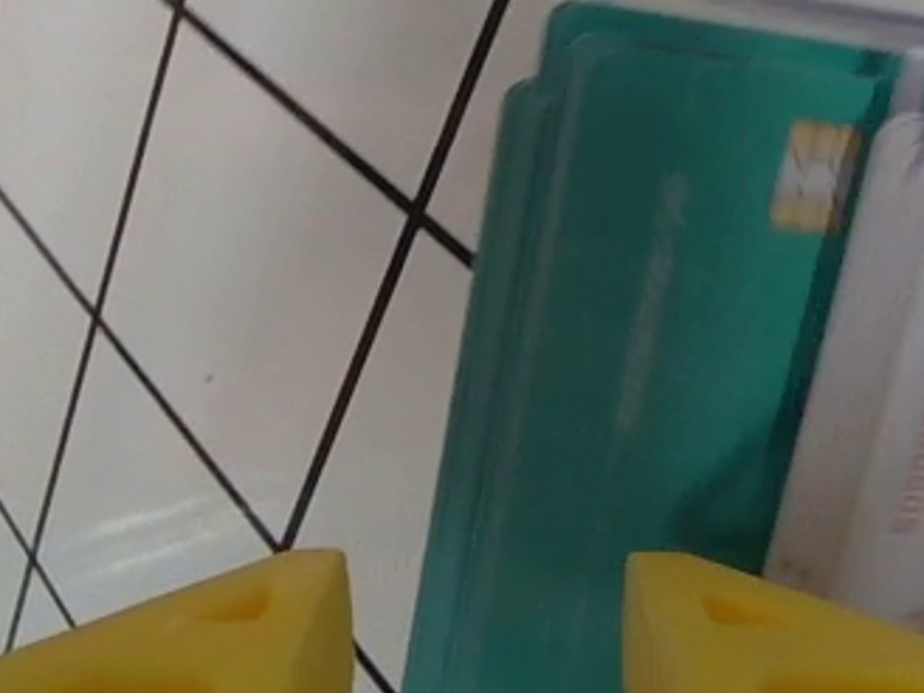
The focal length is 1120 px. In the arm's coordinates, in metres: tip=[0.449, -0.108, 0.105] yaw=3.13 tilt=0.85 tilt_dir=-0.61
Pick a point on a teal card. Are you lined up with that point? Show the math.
Teal card: at (646, 364)
Spot straight below the gripper: (702, 513)
Error right in the image ≈ -0.004 m
Error up in the image ≈ 0.016 m
Image right, in the arm's axes = (cos(yaw), sin(yaw)) = (cos(3.13), sin(3.13)) = (-1.000, 0.012)
Image up, in the arm's axes = (-sin(yaw), cos(yaw)) = (-0.012, -1.000)
Move = error right * image right + error up * image up = -0.004 * (-1.000, 0.012) + 0.016 * (-0.012, -1.000) = (0.004, -0.016) m
Goal = tip + move = (0.449, -0.108) + (0.004, -0.016) = (0.453, -0.124) m
Length of the move = sqrt(0.004^2 + (-0.016)^2) = 0.016 m
Lined up (within 0.02 m)? 0.016 < 0.02, so yes
